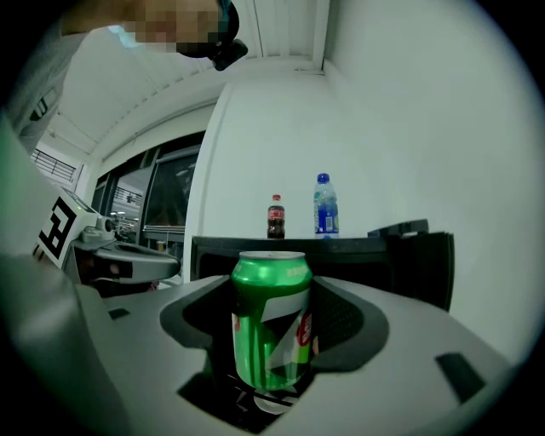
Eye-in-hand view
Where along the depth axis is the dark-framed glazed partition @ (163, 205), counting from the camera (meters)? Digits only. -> 1.027
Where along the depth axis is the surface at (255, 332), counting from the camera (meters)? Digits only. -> 0.069
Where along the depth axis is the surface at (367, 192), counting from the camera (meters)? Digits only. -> 0.565
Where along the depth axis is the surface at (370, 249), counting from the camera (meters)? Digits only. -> 0.135
